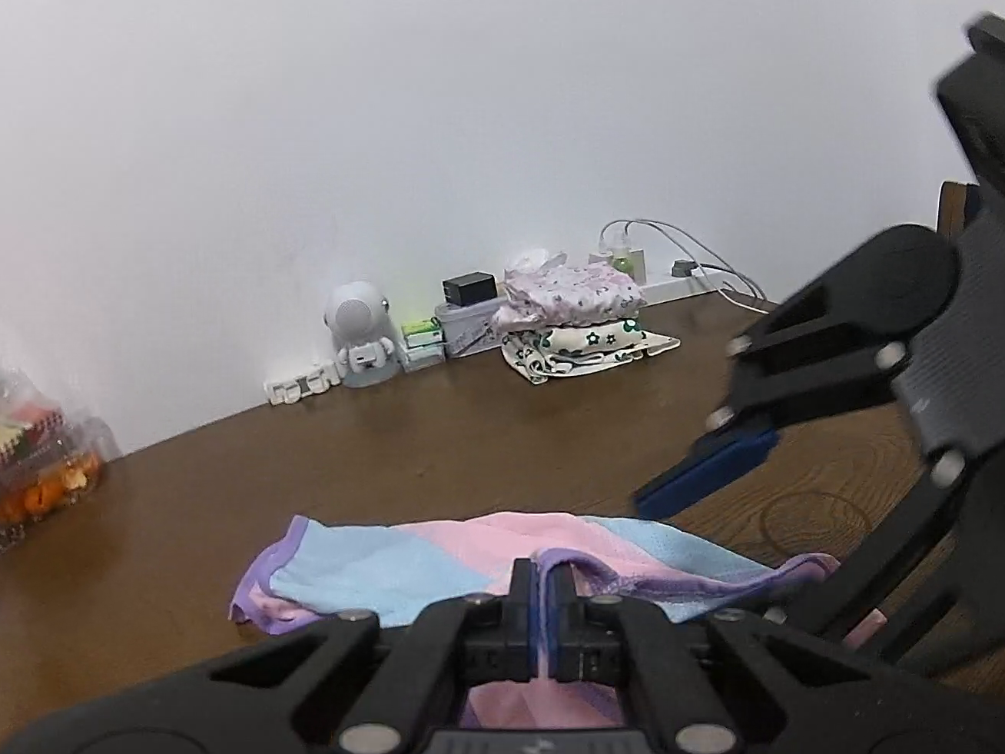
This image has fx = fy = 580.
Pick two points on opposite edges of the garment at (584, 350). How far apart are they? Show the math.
Physical size ≈ 20.6 cm
Opposite edges: (506, 360), (677, 339)
Size in pixels = √((677 - 506)² + (360 - 339)²) = 172 px
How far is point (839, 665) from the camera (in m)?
0.078
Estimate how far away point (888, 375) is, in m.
0.155
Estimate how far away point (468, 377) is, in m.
0.687
